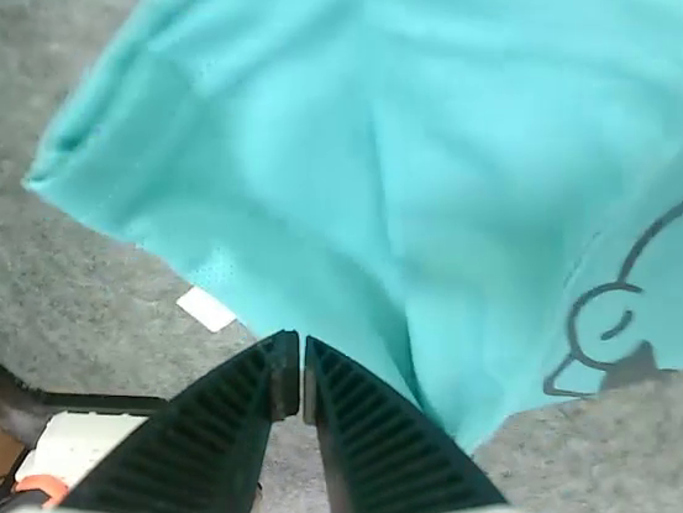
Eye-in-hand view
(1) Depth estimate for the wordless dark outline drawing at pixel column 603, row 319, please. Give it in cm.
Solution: 18.2
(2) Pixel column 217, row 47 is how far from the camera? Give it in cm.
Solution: 14.8
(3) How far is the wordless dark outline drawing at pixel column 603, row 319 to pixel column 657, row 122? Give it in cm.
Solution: 6.6
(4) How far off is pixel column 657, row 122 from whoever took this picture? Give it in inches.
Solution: 5.8
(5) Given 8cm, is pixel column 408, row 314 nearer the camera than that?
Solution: No
